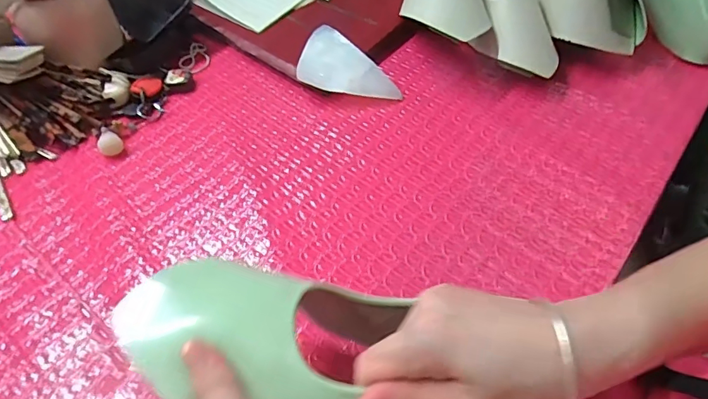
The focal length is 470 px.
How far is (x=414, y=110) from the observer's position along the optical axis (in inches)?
19.27

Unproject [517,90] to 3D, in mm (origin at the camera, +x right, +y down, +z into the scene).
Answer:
(173, -114, 495)

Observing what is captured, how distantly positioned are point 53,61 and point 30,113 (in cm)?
6.2

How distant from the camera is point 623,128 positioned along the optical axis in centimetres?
45.7

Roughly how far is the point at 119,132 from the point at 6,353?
22.3cm

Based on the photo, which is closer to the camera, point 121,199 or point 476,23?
point 121,199

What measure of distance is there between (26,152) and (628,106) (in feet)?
1.961

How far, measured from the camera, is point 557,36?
507 millimetres

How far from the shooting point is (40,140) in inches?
18.14

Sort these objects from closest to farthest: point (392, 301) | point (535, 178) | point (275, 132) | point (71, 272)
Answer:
1. point (392, 301)
2. point (71, 272)
3. point (535, 178)
4. point (275, 132)

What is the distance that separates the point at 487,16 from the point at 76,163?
0.438 metres

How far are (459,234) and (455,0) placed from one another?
9.68 inches

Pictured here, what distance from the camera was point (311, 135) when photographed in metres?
0.469

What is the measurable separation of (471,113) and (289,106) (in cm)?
19.0

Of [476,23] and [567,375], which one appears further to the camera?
[476,23]

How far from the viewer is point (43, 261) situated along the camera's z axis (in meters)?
0.385

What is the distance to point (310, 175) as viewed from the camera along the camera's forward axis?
1.435ft

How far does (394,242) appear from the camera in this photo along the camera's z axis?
0.386 metres

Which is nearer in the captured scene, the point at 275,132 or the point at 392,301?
the point at 392,301

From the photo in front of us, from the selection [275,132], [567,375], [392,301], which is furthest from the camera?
[275,132]

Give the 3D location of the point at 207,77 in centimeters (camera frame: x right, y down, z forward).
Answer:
(-16.6, -13.8, 53.0)

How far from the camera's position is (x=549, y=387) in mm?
203

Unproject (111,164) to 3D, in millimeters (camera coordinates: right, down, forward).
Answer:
(-234, -33, 452)
